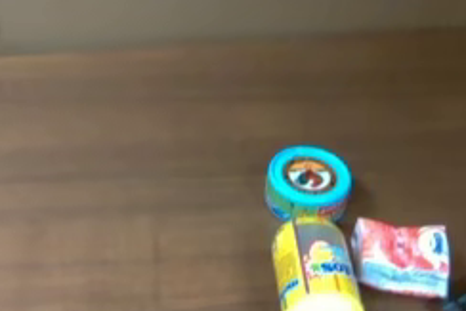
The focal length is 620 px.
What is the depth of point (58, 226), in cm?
54.8
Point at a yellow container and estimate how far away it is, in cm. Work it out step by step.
Pixel: (314, 271)
Edges: (280, 294), (353, 282)
Apparent size = √((353 - 280)² + (294 - 282)²) = 74 px
Real size ≈ 5.2 cm
Distance = focal length · real size / apparent size = 620 · 5.2 / 74 = 43.6 cm
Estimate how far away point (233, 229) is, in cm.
54.2
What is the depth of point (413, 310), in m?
0.476
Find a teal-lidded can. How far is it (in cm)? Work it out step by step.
Pixel: (310, 180)
Edges: (266, 183), (352, 183)
Apparent size = 352 - 266 = 86 px
Real size ≈ 7.4 cm
Distance = focal length · real size / apparent size = 620 · 7.4 / 86 = 53.3 cm
